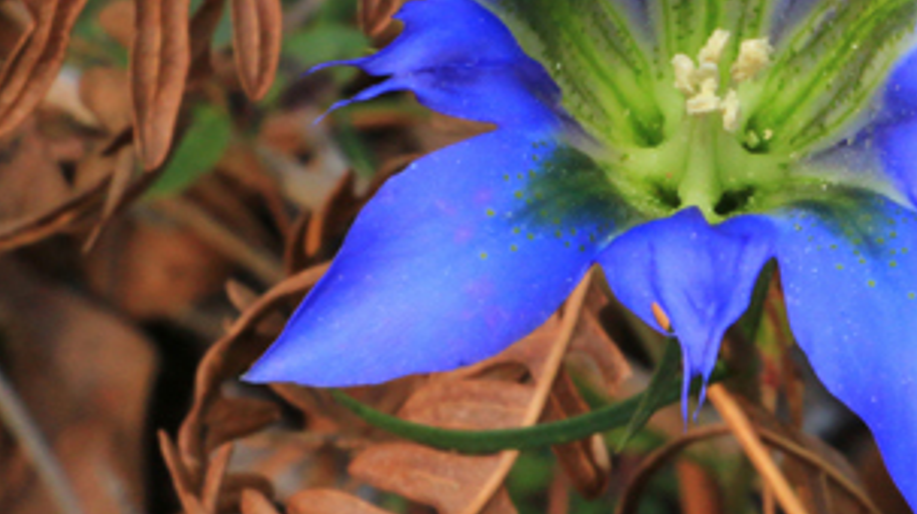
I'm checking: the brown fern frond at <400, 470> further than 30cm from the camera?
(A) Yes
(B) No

(B)

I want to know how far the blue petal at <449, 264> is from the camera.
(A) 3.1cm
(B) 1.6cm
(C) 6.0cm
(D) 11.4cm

(D)

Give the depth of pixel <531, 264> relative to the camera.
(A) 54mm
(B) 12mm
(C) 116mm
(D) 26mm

(C)

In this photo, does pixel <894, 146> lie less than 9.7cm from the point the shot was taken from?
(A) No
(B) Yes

(A)

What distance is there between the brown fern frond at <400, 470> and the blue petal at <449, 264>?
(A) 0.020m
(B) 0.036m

(A)

